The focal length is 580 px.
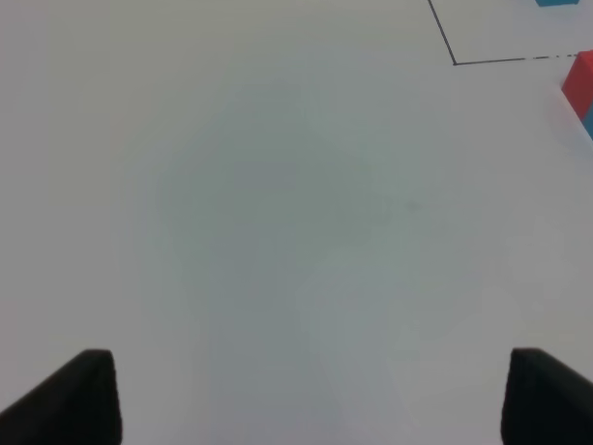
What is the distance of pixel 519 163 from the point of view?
46.0 cm

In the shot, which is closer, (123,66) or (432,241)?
(432,241)

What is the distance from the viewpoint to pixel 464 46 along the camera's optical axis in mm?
540

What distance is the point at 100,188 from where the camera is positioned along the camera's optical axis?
0.435 m

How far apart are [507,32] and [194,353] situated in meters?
0.412

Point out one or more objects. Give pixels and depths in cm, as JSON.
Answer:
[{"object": "red cube", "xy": [586, 77], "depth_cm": 46.2}]

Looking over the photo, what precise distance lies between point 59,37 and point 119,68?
7.0 centimetres

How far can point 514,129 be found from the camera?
48.1 centimetres

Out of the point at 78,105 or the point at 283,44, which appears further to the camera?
the point at 283,44

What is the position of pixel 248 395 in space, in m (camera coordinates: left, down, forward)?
(0.029, 0.102, 0.348)

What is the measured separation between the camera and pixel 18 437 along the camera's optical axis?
0.090 m

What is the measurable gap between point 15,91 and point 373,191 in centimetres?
30.5

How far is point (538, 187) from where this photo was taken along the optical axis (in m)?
0.446

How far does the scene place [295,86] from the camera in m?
0.504

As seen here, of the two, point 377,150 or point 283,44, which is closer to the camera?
point 377,150

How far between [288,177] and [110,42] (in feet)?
0.718

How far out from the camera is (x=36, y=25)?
53.8 centimetres

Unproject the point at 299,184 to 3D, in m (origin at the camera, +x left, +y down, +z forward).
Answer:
(-0.002, -0.029, 0.444)
